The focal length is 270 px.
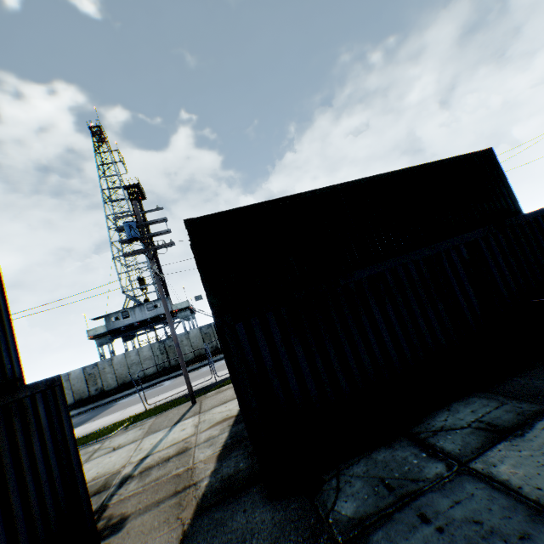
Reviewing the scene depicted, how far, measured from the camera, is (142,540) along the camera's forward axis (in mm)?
4469

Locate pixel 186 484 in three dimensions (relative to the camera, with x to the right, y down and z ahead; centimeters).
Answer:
(-179, 444, 570)

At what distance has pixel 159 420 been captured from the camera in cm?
1135

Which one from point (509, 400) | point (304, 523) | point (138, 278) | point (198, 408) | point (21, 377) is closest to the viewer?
point (304, 523)

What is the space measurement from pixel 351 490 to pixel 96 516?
5.46 m

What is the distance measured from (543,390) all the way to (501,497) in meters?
2.68

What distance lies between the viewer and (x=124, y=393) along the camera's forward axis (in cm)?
2372

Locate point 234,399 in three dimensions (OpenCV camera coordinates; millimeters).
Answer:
(-1465, 4953, 10531)

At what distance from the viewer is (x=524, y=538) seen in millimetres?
2623

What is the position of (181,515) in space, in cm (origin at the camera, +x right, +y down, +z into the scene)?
(-158, 425, 475)

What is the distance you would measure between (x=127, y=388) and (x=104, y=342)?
773 centimetres

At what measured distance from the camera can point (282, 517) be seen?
3.92 metres

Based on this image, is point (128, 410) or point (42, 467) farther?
point (128, 410)

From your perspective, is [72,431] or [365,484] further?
[72,431]

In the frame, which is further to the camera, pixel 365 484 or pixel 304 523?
pixel 365 484

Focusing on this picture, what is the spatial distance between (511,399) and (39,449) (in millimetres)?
7747

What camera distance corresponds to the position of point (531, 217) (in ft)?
22.6

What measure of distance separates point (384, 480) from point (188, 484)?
405 centimetres

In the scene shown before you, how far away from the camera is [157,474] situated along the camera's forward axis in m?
6.57

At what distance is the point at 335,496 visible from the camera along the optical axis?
3.96 metres

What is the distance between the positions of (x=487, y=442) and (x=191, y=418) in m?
9.10

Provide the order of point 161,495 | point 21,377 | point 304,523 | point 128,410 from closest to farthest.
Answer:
point 304,523, point 161,495, point 21,377, point 128,410

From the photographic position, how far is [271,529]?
3.78 metres
